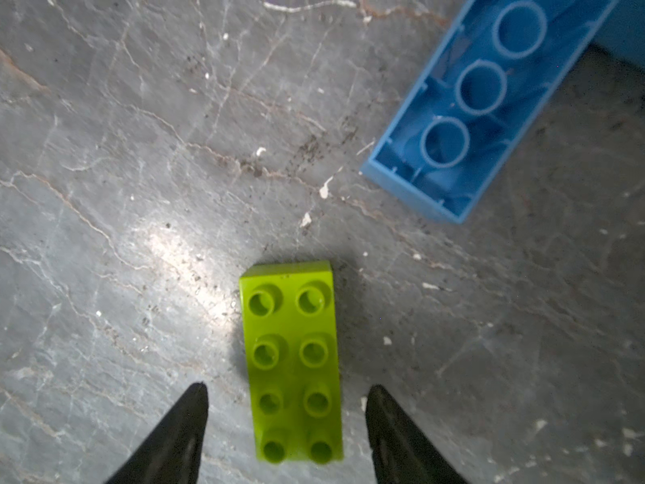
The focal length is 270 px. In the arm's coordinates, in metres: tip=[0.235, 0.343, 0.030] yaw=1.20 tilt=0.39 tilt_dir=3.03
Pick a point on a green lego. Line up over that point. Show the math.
Green lego: pixel (292, 368)
Going straight down, the gripper lands at: (284, 396)
Gap right in the image ≈ 0.003 m
Gap up in the image ≈ 0.011 m
Image right, in the arm's axes = (cos(yaw), sin(yaw)) = (cos(1.20), sin(1.20)) = (0.362, 0.932)
Image up, in the arm's axes = (-sin(yaw), cos(yaw)) = (-0.932, 0.362)
Move = gap right × image right + gap up × image up = 0.003 × (0.362, 0.932) + 0.011 × (-0.932, 0.362) = (-0.009, 0.007) m
Goal = tip + move = (0.235, 0.343) + (-0.009, 0.007) = (0.226, 0.350) m
Distance to move = √((-0.009)² + 0.007²) = 0.011 m
Already lined up (within 0.02 m)? 0.011 < 0.02, so yes
